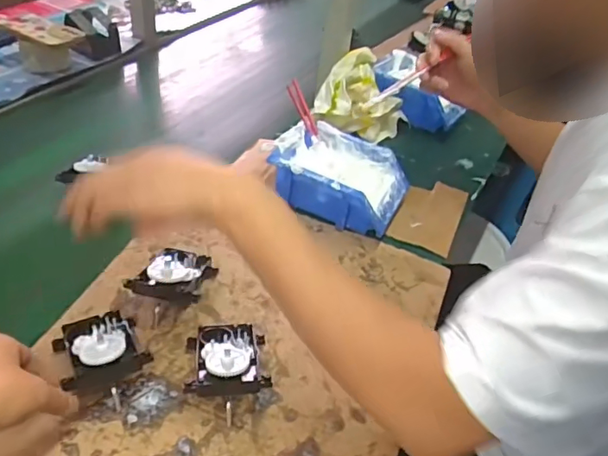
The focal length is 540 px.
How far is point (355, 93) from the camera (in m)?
0.88
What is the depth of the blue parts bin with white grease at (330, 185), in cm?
75.9
